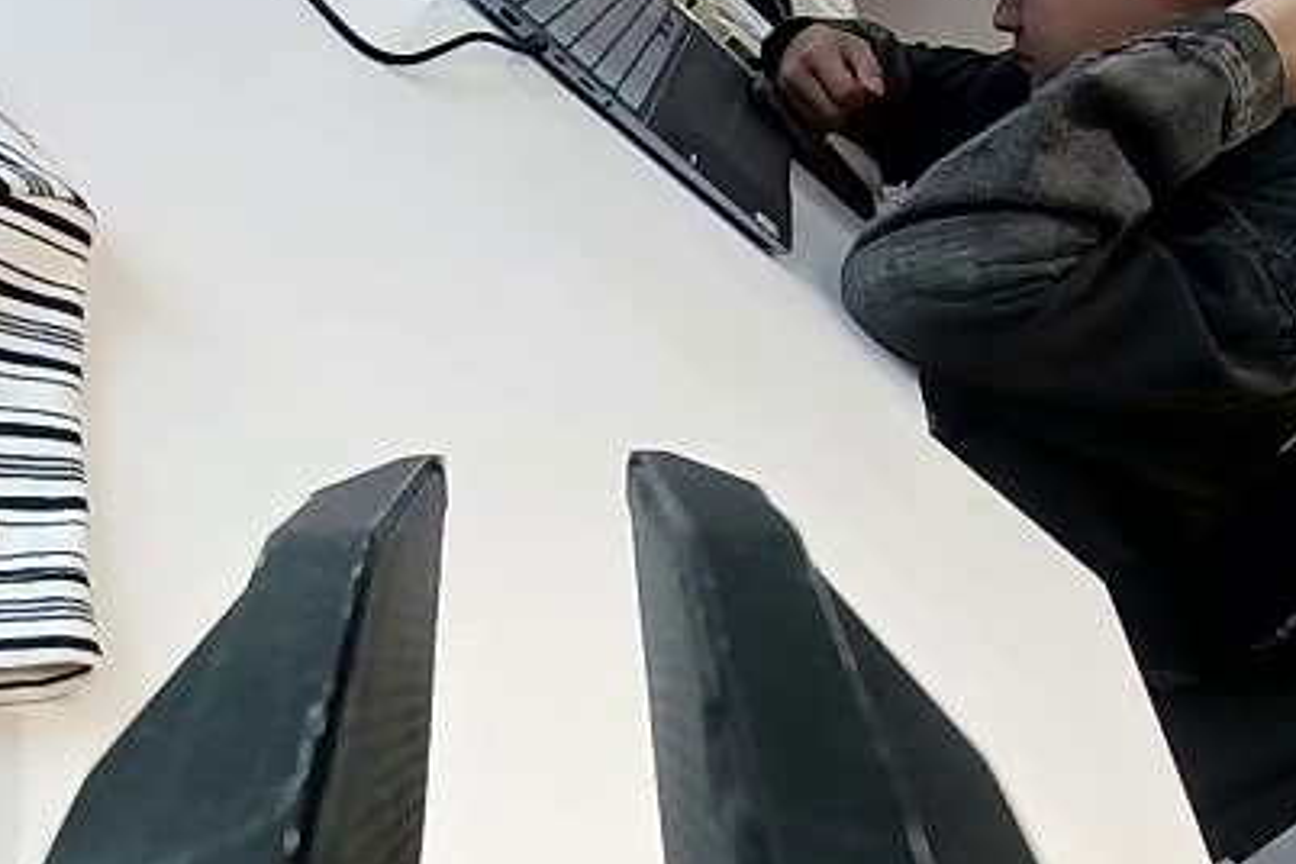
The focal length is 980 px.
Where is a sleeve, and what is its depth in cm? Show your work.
Location: (1046, 265)
Edge pixels: (1012, 113), (1238, 403)
Apparent size = √((1238 − 1012)² + (403 − 113)²) = 368 px
True size ≈ 20.5 cm
Depth = focal length × true size ÷ apparent size = 980 × 20.5 ÷ 368 = 54.6 cm
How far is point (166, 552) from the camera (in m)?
0.198
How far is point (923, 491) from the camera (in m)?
0.468
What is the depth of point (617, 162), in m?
0.505
